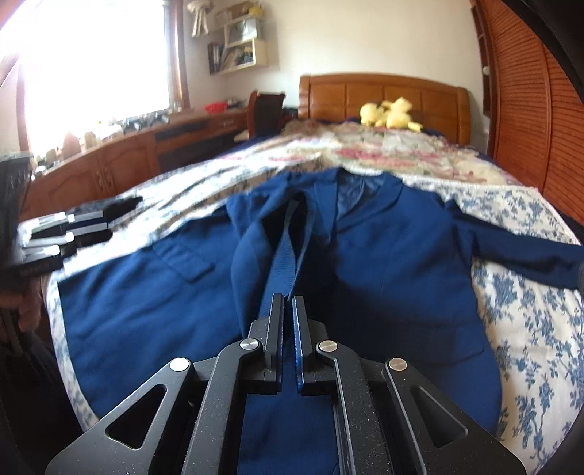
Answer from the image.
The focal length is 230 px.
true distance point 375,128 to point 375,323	1.484 m.
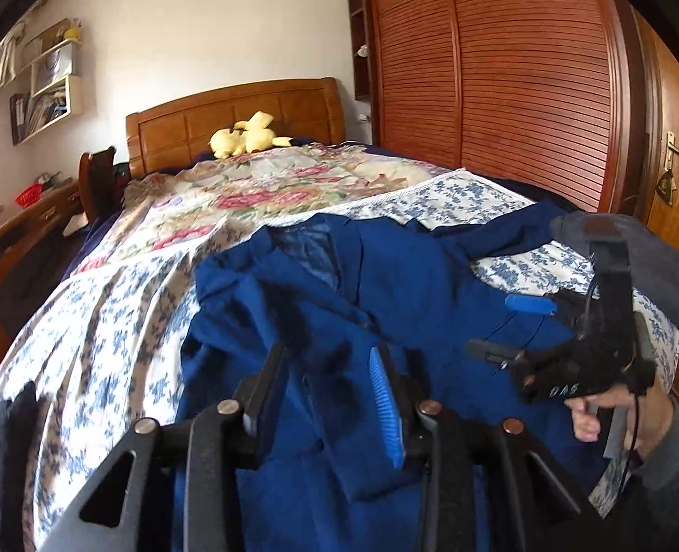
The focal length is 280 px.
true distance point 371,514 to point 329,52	2.250 m.
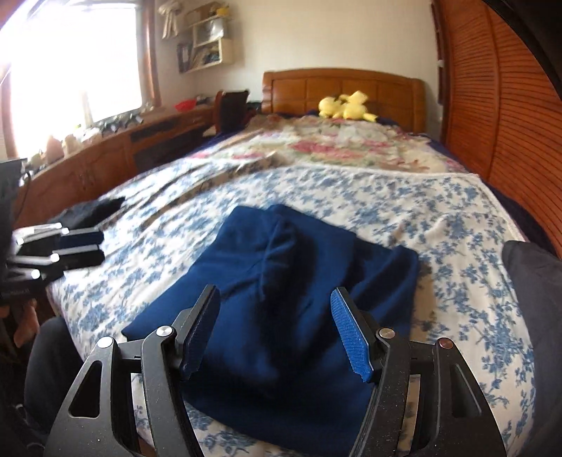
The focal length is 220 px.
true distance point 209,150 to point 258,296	1.031 m.
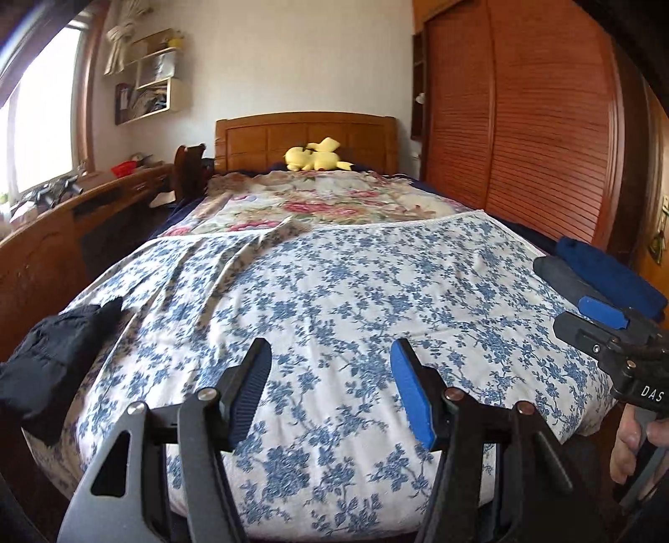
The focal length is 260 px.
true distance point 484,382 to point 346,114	2.027 m.
